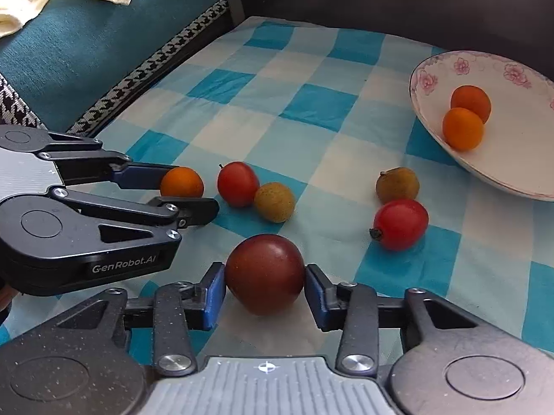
Q1. Planning a pinch grasp on the plum: how wide is it in mm?
A1. 35 mm.

Q2. So how far away from us is the plum in this picture in mm?
A2. 125 mm.

